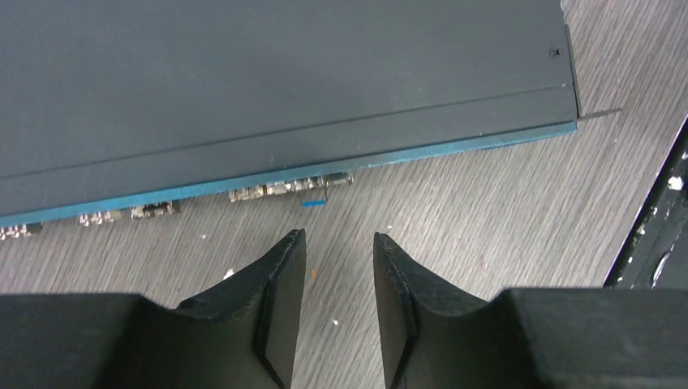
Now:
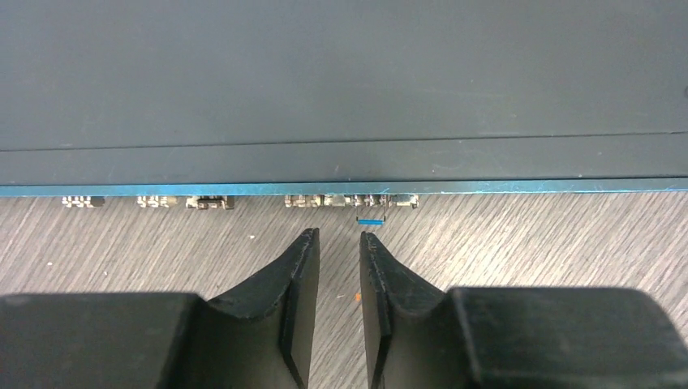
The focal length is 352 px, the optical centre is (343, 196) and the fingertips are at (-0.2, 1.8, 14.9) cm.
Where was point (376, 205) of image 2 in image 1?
[315, 187]
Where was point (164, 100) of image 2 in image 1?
[87, 114]
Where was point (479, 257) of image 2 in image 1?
[414, 218]
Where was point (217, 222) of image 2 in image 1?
[166, 228]
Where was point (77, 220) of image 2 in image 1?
[13, 251]
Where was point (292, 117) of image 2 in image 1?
[221, 116]
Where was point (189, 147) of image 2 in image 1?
[124, 159]
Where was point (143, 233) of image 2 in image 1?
[90, 253]
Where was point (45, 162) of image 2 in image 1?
out of view
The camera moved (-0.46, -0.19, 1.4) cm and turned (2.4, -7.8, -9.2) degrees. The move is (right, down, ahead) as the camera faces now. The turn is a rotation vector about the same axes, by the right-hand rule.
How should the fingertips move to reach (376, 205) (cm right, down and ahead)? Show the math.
In image 1: (315, 187)
Lens distortion: small, but the shift is too small to rely on once the turn is undone
Depth by eye ≈ 17.7 cm
Right of the camera = (x - centre x) · depth / focal length = (376 - 343) · 17.7 / 352 = 1.7 cm
Down from the camera = (y - centre y) · depth / focal length = (205 - 196) · 17.7 / 352 = 0.5 cm
Offset = (right, down, depth) - fingertips = (1.7, 0.5, 17.7) - (-0.2, 1.8, 14.9) = (1.9, -1.3, 2.8) cm
Between the fingers? no
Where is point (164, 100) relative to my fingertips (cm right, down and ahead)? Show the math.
In image 1: (87, 114)
Lens distortion: small
Corrected for the turn = (87, 114) rotated by (-2.4, 7.8, 9.2) degrees = (169, 103)
Parallax in x = 169 - 164 = 5 px, too small to triangulate
Depth by eye ≈ 14.6 cm
Right of the camera = (x - centre x) · depth / focal length = (164 - 343) · 14.6 / 352 = -7.4 cm
Down from the camera = (y - centre y) · depth / focal length = (100 - 196) · 14.6 / 352 = -4.0 cm
Offset = (right, down, depth) - fingertips = (-7.4, -4.0, 14.6) - (-0.2, 1.8, 14.9) = (-7.2, -5.8, -0.3) cm
Between the fingers? no
